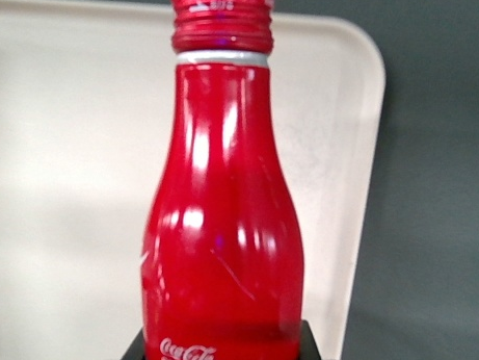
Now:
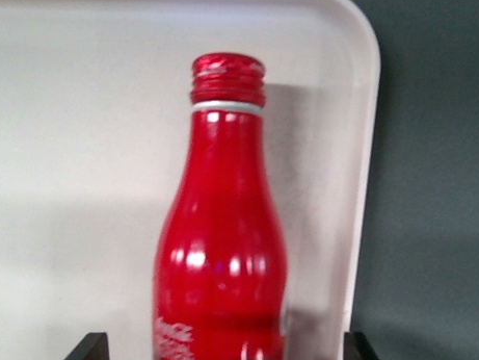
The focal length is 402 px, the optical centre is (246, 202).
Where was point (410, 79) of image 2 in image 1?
[408, 92]
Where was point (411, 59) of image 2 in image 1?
[409, 77]
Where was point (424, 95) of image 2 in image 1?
[417, 104]
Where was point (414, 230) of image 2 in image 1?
[405, 207]
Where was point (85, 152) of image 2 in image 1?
[150, 138]
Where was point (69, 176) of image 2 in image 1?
[136, 156]
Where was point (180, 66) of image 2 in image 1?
hidden
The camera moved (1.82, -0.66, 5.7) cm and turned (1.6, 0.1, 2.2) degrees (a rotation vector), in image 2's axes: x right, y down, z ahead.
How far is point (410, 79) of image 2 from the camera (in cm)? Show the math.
In image 1: (408, 92)
Lens distortion: small
With the camera's turn undone = (408, 92) rotated by (-1.6, -0.1, -2.2) degrees = (402, 98)
Shift in y = 98 − 79 = 19 px
Pixels from centre = 98 − 202 = -104 px
Depth = (focal length × move down − pixels from centre × move ahead) ÷ shift = (402 × (-0.66) − (-104) × 5.7) ÷ 19 = (-265.32 − (-592.8)) ÷ 19 = 327.48 ÷ 19 = 17.2 cm
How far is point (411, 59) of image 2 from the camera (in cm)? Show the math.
In image 1: (409, 77)
Lens distortion: small
With the camera's turn undone = (409, 77) rotated by (-1.6, -0.1, -2.2) degrees = (402, 83)
Shift in y = 83 − 59 = 24 px
Pixels from centre = 83 − 202 = -119 px
Depth = (focal length × move down − pixels from centre × move ahead) ÷ shift = (402 × (-0.66) − (-119) × 5.7) ÷ 24 = (-265.32 − (-678.3)) ÷ 24 = 412.98 ÷ 24 = 17.2 cm
